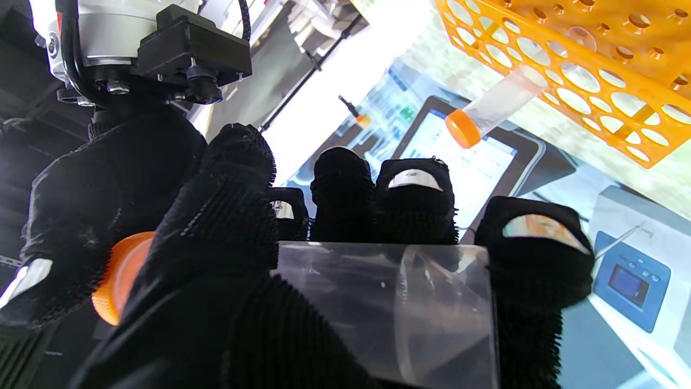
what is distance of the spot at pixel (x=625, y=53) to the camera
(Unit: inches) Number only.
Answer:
8.3
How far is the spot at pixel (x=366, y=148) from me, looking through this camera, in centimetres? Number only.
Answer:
102.8
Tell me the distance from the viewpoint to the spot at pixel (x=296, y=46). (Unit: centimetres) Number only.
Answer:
182.0
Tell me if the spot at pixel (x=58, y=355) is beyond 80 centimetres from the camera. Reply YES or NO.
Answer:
YES
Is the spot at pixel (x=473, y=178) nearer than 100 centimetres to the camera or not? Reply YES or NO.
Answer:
YES
